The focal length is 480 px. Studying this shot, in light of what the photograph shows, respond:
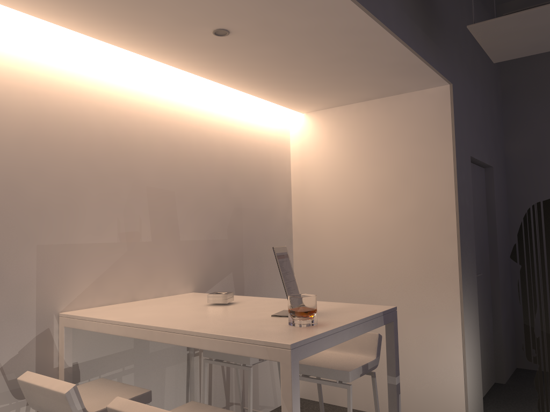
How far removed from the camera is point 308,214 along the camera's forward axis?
4.35 m

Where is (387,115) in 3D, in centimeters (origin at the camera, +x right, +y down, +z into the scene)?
(93, -75, 394)

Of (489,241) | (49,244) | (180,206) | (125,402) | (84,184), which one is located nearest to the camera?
(125,402)

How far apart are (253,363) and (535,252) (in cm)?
170

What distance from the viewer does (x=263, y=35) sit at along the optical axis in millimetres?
2677

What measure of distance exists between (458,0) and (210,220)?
2724 millimetres

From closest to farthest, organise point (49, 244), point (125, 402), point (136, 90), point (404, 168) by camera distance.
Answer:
1. point (125, 402)
2. point (49, 244)
3. point (136, 90)
4. point (404, 168)

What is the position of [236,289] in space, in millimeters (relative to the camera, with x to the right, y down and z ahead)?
(-302, 661, 3748)

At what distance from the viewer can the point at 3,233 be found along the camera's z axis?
2.35 m

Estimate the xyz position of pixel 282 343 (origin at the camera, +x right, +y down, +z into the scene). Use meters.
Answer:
(0.03, 0.49, 1.71)

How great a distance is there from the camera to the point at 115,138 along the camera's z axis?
2911 mm

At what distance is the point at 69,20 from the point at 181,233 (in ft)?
4.89

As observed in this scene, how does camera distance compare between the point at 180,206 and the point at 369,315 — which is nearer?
the point at 369,315

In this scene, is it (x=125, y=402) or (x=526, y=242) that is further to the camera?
(x=526, y=242)

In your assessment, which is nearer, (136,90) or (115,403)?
(115,403)

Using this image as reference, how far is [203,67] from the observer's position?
3151 millimetres

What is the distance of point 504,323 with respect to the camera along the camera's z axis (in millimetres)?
4690

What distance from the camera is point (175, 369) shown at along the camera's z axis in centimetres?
320

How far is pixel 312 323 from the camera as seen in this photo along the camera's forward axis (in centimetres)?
202

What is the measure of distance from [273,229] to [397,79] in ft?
5.31

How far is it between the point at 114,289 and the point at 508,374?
398cm

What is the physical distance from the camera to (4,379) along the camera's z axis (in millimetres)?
2317

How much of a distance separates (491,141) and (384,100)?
57.6 inches
